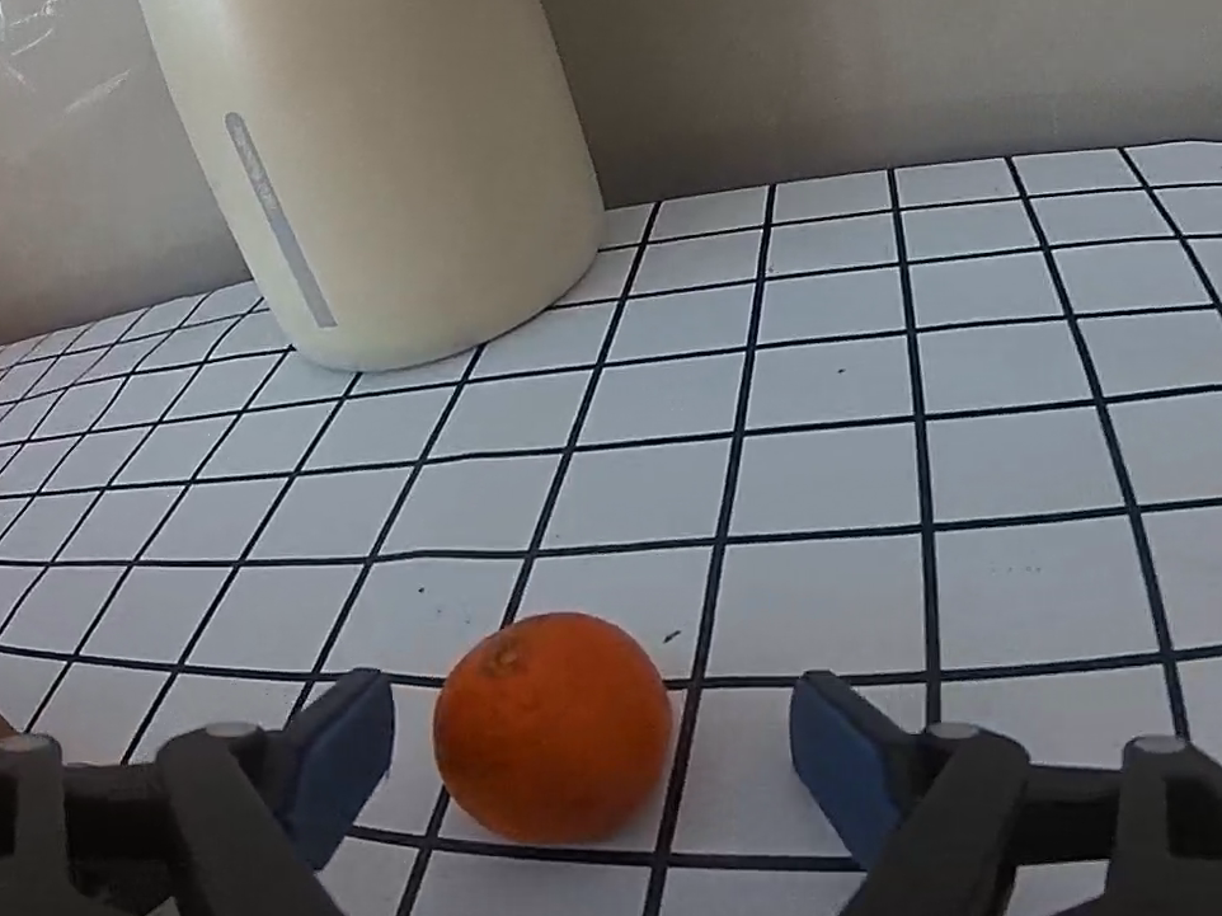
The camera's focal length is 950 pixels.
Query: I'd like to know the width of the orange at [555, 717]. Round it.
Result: 0.04 meters
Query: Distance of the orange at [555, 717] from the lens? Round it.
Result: 0.15 meters
